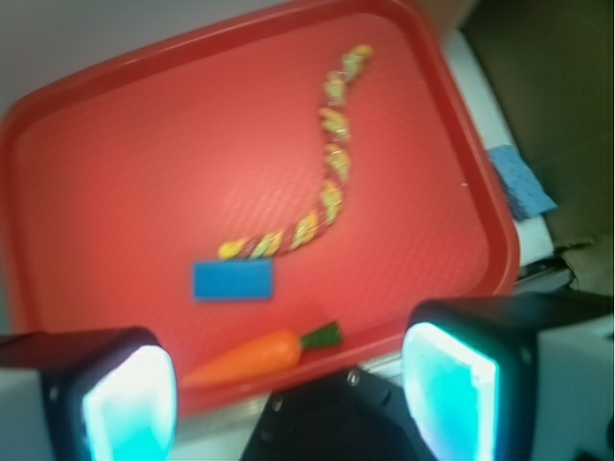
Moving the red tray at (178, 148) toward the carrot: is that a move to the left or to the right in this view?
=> right
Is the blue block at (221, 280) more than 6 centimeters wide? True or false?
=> false
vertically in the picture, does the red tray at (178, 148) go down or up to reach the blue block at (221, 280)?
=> down
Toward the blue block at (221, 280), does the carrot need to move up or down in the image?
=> up
